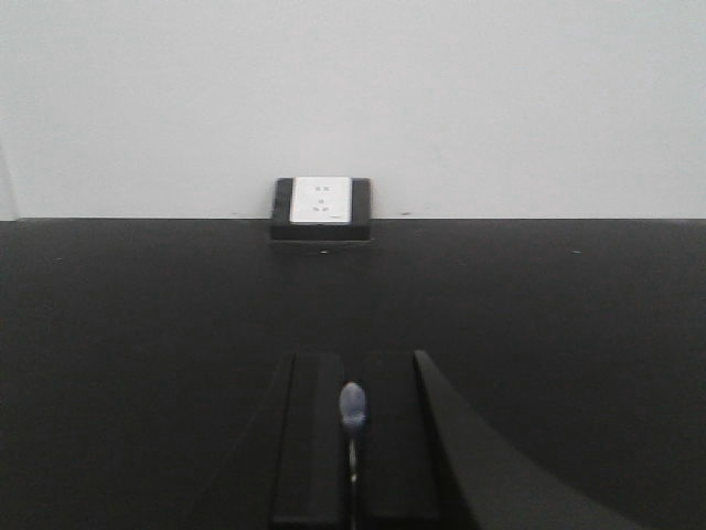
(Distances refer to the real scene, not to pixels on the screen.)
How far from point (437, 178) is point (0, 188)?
2.186ft

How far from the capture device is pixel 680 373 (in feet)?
1.60

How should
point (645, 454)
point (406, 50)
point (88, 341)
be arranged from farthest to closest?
1. point (406, 50)
2. point (88, 341)
3. point (645, 454)

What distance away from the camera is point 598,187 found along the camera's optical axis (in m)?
0.81

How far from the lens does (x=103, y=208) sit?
855 mm

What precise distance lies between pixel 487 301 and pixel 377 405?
0.53m

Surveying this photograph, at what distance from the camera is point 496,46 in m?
0.74

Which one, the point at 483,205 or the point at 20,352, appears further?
the point at 483,205

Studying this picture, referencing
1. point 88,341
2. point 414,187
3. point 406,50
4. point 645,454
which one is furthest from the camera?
point 414,187

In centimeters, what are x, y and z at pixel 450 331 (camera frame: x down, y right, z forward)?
(8.6, 10.0, 55.4)

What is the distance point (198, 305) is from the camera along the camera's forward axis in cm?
61.2

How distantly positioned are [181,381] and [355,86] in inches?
18.67

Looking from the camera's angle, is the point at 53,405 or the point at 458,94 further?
the point at 458,94

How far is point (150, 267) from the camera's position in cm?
70.1

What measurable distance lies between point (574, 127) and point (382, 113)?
0.899 feet

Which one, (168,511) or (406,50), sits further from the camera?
(406,50)

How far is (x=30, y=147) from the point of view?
0.82 m

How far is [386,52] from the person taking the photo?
750 millimetres

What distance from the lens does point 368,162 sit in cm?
81.3

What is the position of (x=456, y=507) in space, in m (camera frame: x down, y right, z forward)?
(0.034, 0.014, 0.072)

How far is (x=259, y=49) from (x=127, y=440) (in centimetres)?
53.9

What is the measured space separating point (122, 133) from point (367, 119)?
361 mm

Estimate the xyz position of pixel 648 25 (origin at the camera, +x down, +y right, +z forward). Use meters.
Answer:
(-0.293, 0.390, 0.724)
